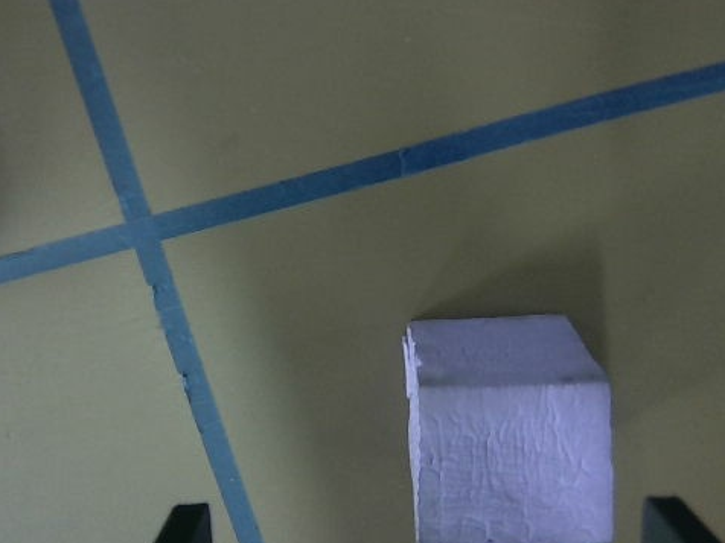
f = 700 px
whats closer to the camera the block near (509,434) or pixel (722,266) The block near (509,434), it seems.
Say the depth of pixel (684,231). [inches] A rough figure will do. It's roughly 10 in from the lens.
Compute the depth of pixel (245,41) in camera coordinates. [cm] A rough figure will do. Close to 24 cm.
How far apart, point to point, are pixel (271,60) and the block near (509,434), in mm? Approximately 146 mm.
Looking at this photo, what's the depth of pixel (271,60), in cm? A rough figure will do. Estimated at 24 cm.
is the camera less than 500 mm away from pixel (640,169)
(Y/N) Y
